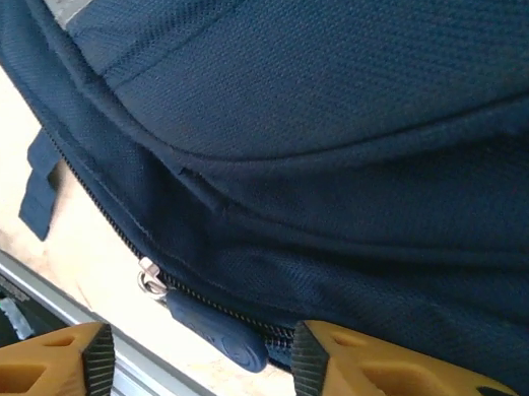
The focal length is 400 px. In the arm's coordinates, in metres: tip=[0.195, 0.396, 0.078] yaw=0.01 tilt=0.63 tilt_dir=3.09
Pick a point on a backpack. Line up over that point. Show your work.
Backpack: pixel (295, 129)
Where the gripper would land: (245, 311)
Gap right in the image ≈ 0.014 m
Gap up in the image ≈ 0.053 m
Image right, in the arm's axes = (cos(yaw), sin(yaw)) = (cos(0.01), sin(0.01)) = (1.000, 0.010)
Image up, in the arm's axes = (-sin(yaw), cos(yaw)) = (-0.010, 1.000)
Move = gap right * image right + gap up * image up = 0.014 * (1.000, 0.010) + 0.053 * (-0.010, 1.000) = (0.013, 0.053) m
New position = tip + move = (0.195, 0.396) + (0.013, 0.053) = (0.208, 0.449) m
Length of the move = sqrt(0.013^2 + 0.053^2) = 0.055 m
Lined up before the move (within 0.02 m)? 0.055 >= 0.02, so no
